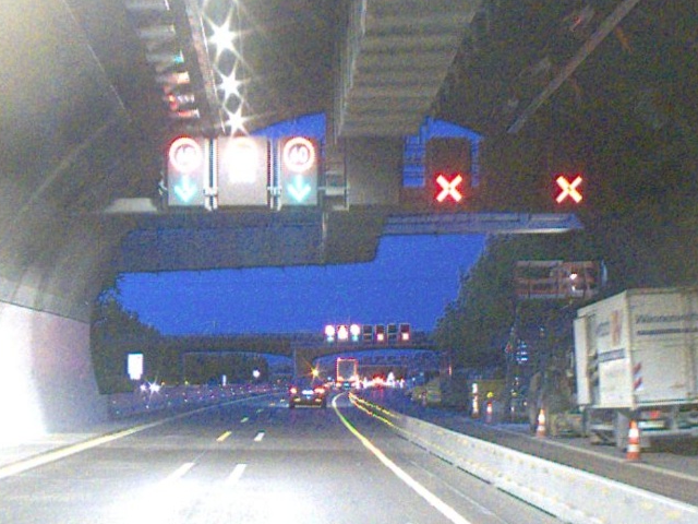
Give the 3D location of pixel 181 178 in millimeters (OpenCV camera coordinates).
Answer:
(-3774, -1792, 39737)

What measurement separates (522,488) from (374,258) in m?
35.2

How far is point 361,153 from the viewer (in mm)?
39892

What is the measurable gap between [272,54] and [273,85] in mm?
3902

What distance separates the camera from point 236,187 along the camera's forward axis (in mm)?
39755

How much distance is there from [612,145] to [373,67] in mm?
12333

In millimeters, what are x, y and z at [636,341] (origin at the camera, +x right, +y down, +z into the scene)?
(5747, 1518, 35280)

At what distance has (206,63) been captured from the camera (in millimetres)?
33816

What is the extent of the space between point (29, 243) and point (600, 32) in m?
13.3

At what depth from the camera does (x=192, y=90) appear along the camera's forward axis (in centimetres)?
3662

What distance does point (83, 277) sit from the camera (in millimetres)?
47916

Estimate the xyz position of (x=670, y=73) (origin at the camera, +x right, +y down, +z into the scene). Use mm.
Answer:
(5854, -3254, 32509)

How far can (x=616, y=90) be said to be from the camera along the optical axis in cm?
3544

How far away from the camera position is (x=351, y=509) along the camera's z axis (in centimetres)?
2051

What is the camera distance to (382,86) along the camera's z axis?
30.7 m

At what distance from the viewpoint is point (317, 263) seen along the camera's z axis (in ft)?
194

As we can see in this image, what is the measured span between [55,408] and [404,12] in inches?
986

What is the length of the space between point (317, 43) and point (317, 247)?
22849mm
